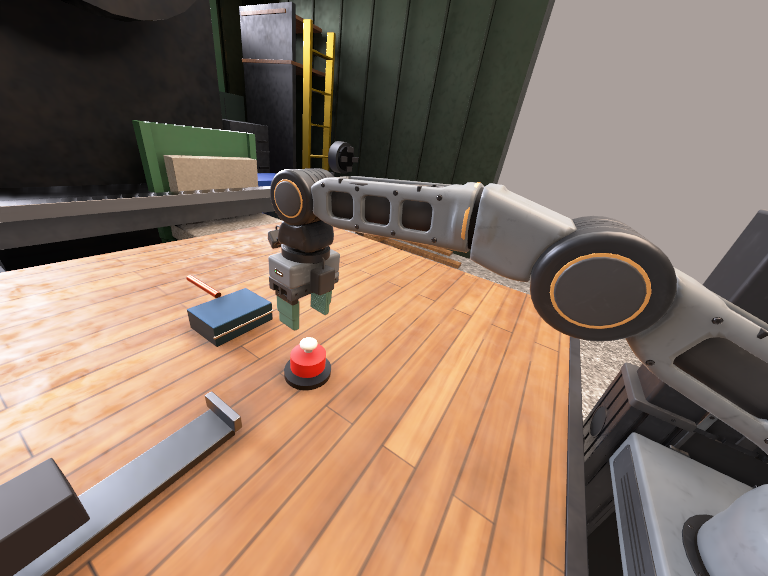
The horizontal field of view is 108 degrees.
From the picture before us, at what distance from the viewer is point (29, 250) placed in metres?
1.555

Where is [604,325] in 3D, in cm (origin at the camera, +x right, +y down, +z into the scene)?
(18.1, 3.1, 23.1)

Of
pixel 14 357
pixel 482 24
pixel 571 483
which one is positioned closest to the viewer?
pixel 571 483

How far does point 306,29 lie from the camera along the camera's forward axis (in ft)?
9.667

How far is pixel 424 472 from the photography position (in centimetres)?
42.3

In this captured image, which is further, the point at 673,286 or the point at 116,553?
the point at 116,553

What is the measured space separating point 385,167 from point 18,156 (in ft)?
11.179

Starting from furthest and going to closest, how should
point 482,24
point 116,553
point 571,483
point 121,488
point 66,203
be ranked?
point 482,24
point 66,203
point 571,483
point 121,488
point 116,553

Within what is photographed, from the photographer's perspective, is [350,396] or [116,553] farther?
[350,396]

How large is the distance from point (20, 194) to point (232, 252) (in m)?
1.324

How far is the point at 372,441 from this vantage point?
45.4cm

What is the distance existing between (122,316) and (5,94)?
1688mm

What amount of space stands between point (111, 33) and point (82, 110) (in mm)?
444

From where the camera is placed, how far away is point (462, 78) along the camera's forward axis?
3224mm

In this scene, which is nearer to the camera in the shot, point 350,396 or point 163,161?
point 350,396

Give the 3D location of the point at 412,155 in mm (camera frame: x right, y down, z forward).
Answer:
(387, -1801, 3824)

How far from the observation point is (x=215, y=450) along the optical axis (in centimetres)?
40.8

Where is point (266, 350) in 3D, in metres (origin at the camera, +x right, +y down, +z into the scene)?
(-0.250, 0.133, 0.599)

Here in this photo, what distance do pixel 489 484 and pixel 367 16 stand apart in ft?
15.951

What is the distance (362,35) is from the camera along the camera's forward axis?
364.8 cm

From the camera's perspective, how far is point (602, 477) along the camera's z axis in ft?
1.707

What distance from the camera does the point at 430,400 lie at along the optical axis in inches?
21.42

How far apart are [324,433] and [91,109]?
7.381 ft
